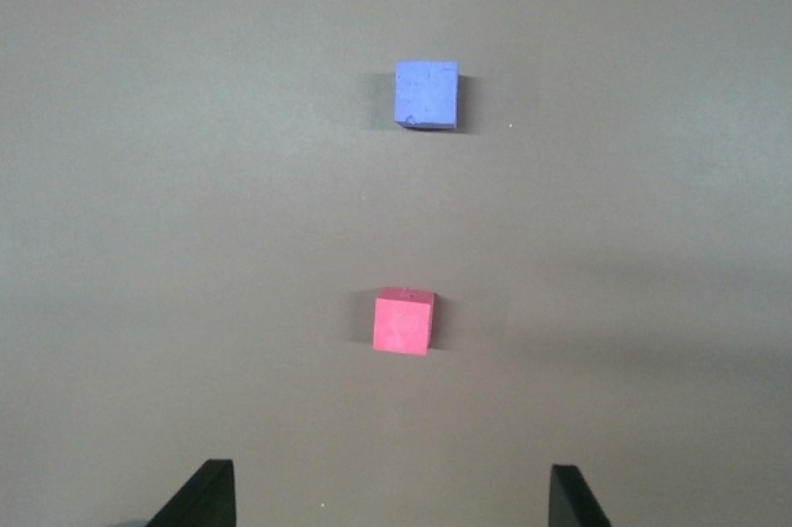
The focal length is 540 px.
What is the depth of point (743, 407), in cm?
63.3
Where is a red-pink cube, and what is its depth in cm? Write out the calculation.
Position in the image: (402, 320)
Endpoints: (374, 317), (430, 323)
Apparent size = √((430 - 374)² + (323 - 317)²) = 56 px
True size ≈ 6.2 cm
Depth = focal length · true size / apparent size = 540 · 6.2 / 56 = 59.8 cm
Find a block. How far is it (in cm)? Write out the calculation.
Position in the image: (427, 86)
Endpoints: (425, 127), (427, 61)
Apparent size = √((427 - 425)² + (127 - 61)²) = 66 px
True size ≈ 6.3 cm
Depth = focal length · true size / apparent size = 540 · 6.3 / 66 = 51.5 cm
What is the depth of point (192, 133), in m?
0.61
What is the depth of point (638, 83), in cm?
56.8
